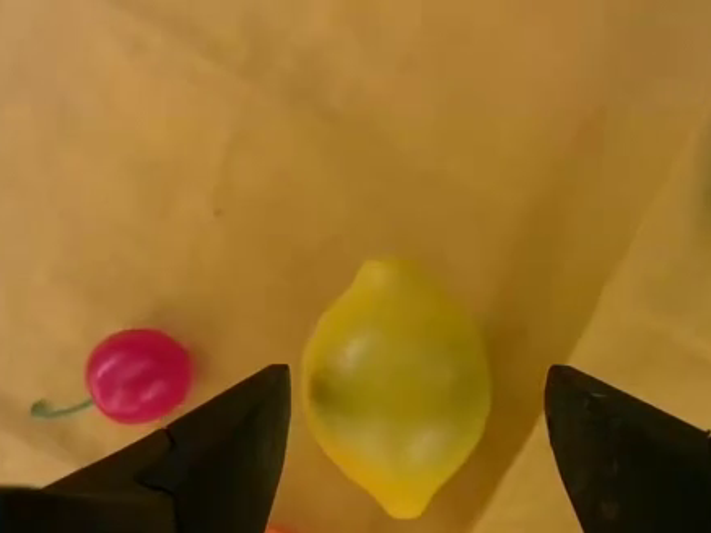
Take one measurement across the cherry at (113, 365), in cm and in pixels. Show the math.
True span ≈ 2.1 cm
Edges: (110, 418), (116, 334)
Apparent span = √((116 - 110)² + (418 - 334)²) = 84 px
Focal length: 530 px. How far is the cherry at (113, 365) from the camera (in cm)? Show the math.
Depth = focal length × true span / apparent span = 530 × 2.1 / 84 = 13.2 cm
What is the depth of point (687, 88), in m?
0.125
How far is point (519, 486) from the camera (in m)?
0.142
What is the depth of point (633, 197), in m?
0.130
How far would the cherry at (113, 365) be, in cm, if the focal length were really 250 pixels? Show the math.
Depth = focal length × true span / apparent span = 250 × 2.1 / 84 = 6.2 cm
